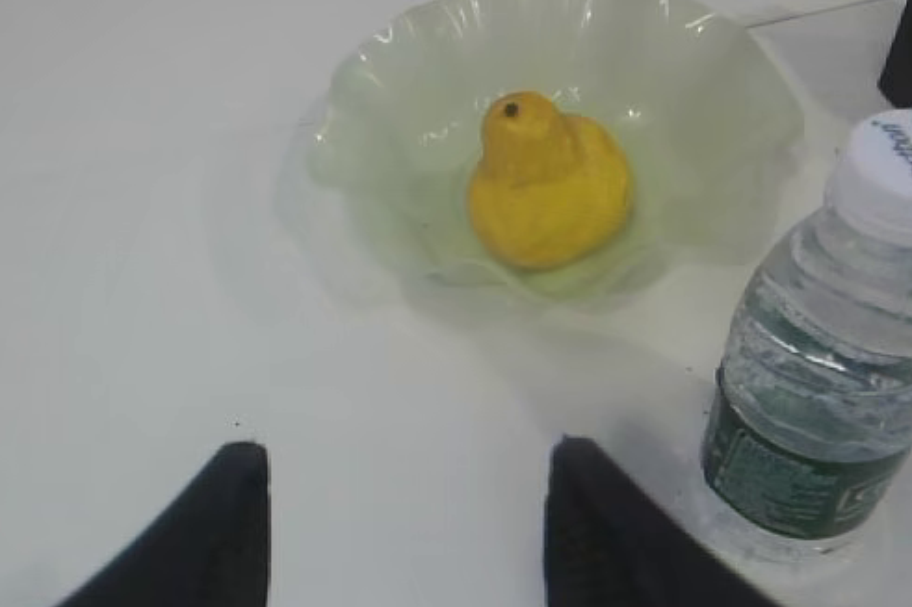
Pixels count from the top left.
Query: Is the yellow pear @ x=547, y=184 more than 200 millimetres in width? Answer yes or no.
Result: no
